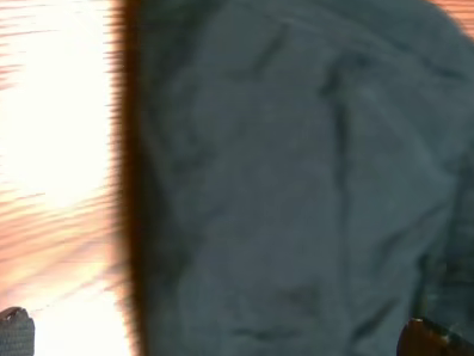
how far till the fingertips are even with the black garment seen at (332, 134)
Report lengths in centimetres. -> Roughly 17.3 cm
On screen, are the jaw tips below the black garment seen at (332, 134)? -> Yes
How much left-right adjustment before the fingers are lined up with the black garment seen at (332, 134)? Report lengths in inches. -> 2.9 in right
